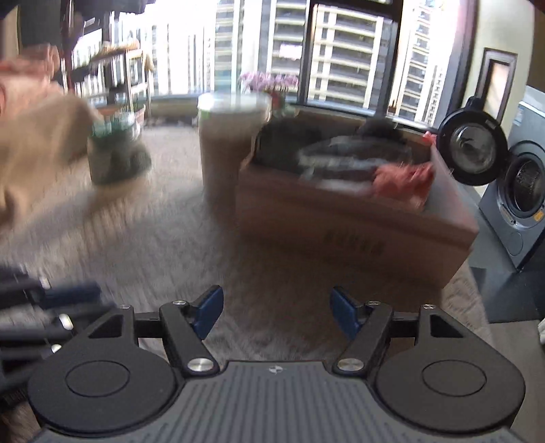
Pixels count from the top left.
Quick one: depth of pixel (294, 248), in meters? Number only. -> 0.223
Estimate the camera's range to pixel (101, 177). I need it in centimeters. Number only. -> 24.7
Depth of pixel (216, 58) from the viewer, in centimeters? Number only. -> 179.3
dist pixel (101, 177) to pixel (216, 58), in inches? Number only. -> 84.3
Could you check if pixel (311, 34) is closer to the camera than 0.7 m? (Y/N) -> N
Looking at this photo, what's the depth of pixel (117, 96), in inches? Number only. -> 76.7
